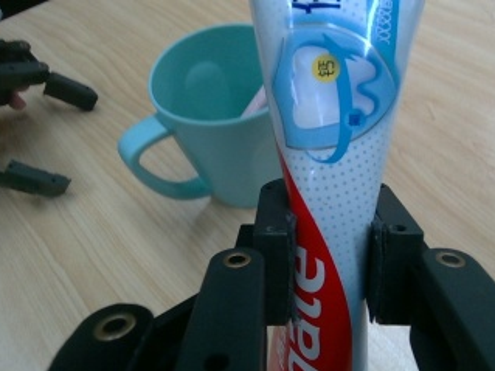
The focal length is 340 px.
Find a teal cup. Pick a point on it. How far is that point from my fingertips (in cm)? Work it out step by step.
Where the fingertips would meet: at (319, 205), depth ≈ 11.2 cm
Teal cup: at (205, 78), depth ≈ 22.9 cm
Ahead = object depth - fingertip depth = 22.9 - 11.2 = 11.7 cm
Right of the fingertips ≈ -6.8 cm
Down from the fingertips ≈ -8.0 cm
Distance = √(ahead² + right² + down²) = √(11.7² + (-6.8)² + (-8.0)²) = 15.7 cm
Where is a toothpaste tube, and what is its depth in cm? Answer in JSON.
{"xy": [335, 42], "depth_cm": 6.5}
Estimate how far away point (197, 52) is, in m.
0.22
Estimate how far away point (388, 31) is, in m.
0.07
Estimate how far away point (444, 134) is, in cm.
28.5
